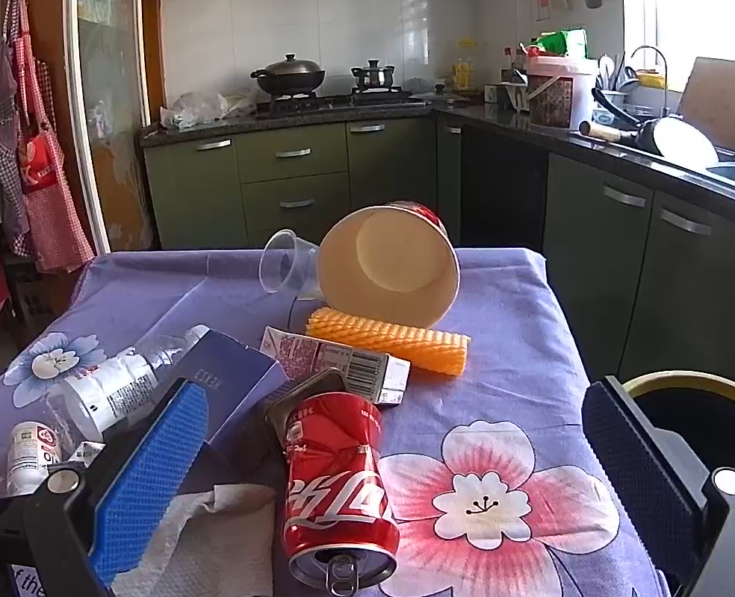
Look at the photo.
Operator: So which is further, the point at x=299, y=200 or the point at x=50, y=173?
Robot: The point at x=299, y=200 is farther.
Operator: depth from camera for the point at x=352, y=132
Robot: About 1.82 m from the camera.
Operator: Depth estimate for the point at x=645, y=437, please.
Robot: Close to 0.08 m.
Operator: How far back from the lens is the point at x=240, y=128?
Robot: That's 1.73 m.
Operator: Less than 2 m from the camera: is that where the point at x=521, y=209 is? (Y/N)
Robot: Y
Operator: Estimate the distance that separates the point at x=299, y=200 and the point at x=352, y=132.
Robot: I'd say 0.36 m.
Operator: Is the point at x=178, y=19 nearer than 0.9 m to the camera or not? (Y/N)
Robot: N
